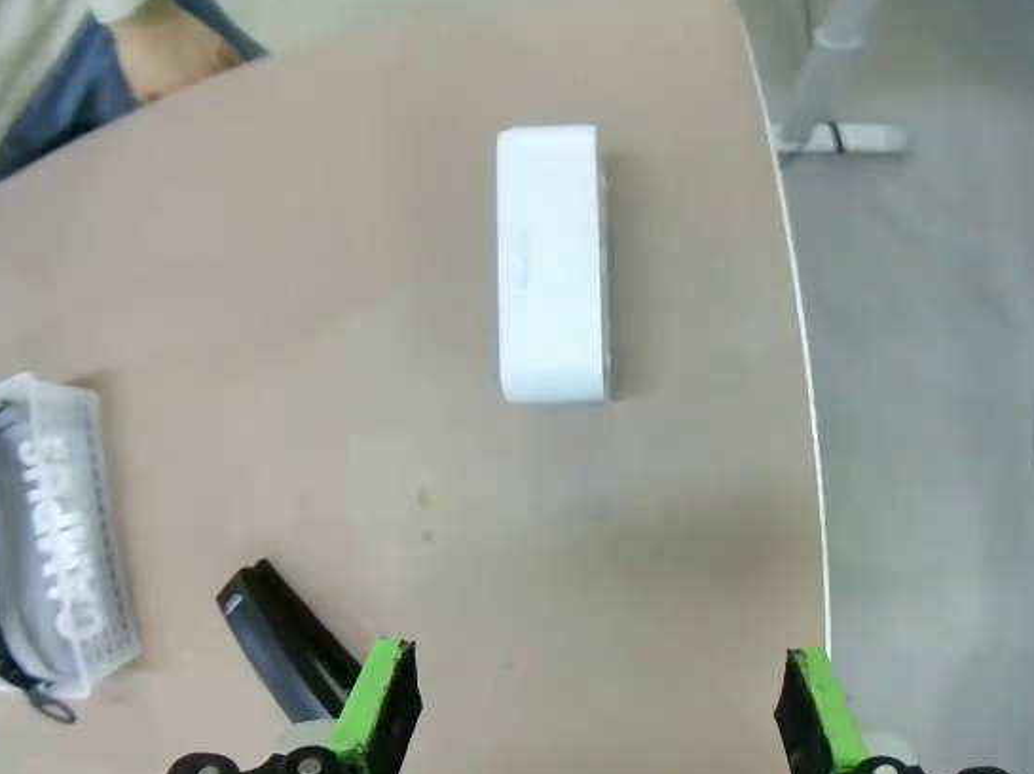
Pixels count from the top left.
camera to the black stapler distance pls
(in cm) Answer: 36.0 cm
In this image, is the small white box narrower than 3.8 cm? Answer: no
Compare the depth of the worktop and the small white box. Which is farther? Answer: the worktop
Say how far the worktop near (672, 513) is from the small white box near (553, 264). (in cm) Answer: 15.1 cm
